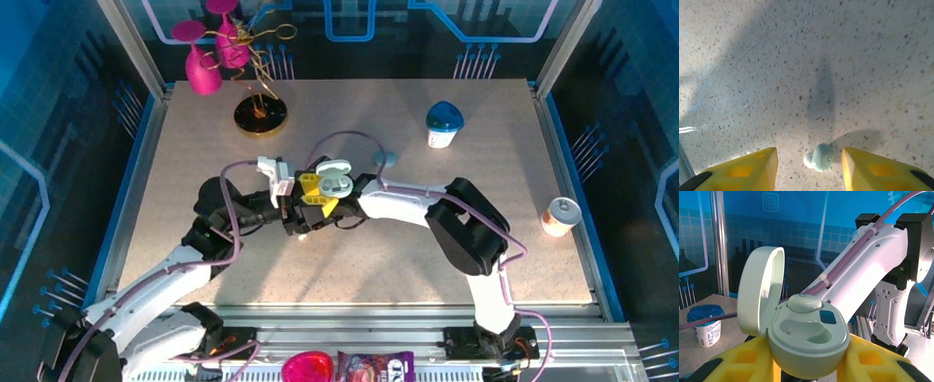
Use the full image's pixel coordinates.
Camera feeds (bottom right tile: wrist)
the earbud at <804, 303> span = 22 mm
nearer item, the charging case at <806, 346> vs the earbud at <804, 303> = the charging case
